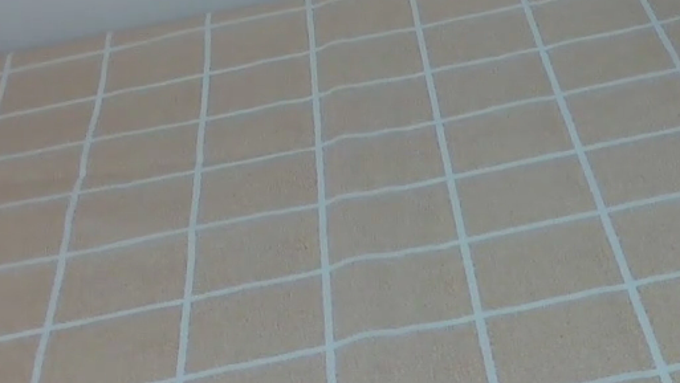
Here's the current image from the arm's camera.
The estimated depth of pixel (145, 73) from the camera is 54.4 cm.
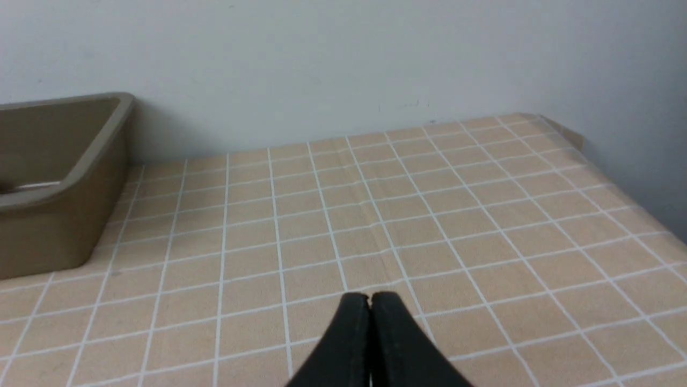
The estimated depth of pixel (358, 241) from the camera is 42.3 cm.
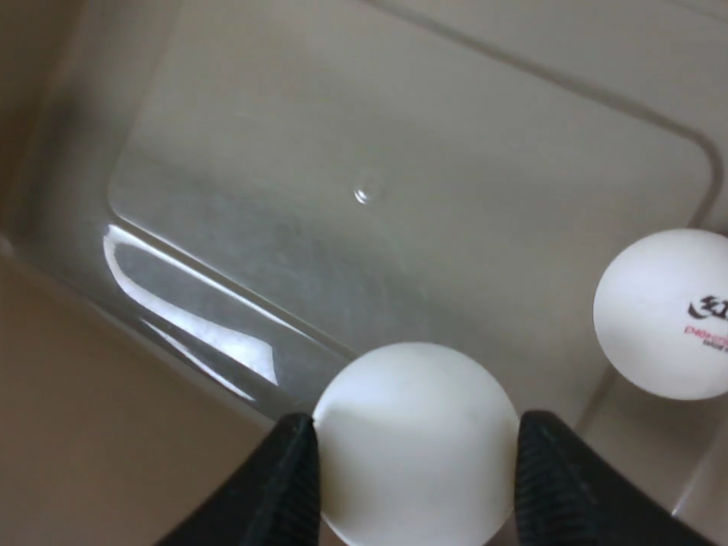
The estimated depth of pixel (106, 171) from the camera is 23.9 cm.
